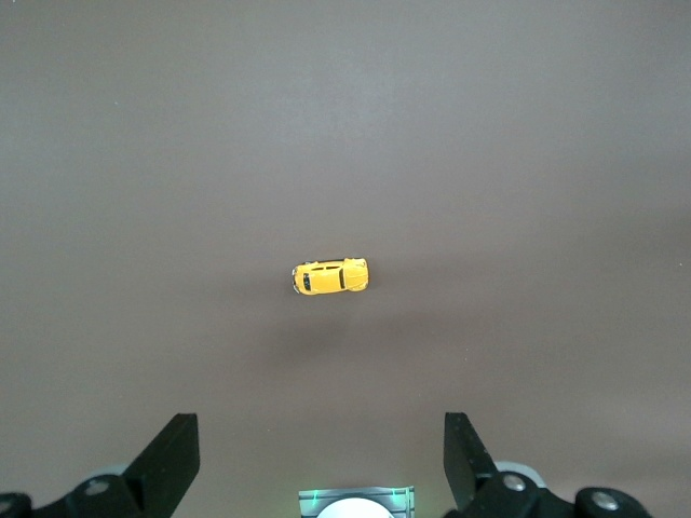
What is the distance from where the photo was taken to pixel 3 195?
0.596 metres

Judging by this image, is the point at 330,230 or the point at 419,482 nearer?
the point at 330,230

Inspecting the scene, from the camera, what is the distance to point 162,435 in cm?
13.5

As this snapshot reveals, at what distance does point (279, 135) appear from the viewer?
0.579 meters

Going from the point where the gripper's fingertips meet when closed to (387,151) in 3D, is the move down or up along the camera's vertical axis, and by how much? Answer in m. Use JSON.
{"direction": "up", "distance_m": 0.219}

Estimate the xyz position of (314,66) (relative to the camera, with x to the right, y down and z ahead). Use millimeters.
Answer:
(-46, -265, 559)

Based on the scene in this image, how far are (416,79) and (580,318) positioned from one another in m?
0.432

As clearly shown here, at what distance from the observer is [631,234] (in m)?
0.608

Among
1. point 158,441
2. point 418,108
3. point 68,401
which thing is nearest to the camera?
point 158,441

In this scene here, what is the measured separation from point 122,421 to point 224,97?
533 mm

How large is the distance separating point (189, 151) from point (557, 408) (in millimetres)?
688

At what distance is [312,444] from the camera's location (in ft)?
2.242

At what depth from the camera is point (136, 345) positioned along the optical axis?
25.43 inches

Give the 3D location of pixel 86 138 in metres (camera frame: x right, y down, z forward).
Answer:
(-0.366, -0.175, 0.579)

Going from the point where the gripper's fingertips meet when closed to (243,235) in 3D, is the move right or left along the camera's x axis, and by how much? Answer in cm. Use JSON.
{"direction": "left", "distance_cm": 14.3}

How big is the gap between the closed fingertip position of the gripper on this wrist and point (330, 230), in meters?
0.458

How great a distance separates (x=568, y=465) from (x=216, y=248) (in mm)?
671

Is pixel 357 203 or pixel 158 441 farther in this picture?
pixel 357 203

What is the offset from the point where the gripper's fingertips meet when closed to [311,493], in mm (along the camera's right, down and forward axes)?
(-53, 328, 540)

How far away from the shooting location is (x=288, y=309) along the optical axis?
63.4 cm

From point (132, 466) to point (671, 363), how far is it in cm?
78.7

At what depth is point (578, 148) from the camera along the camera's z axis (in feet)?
1.910

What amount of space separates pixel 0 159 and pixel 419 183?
1.940 feet

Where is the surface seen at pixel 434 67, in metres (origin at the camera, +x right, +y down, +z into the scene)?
(0.115, -0.264, 0.560)

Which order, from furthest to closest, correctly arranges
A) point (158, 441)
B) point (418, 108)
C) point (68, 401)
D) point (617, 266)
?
point (68, 401)
point (617, 266)
point (418, 108)
point (158, 441)

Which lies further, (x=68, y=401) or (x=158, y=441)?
(x=68, y=401)

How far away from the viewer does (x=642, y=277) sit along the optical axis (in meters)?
0.623
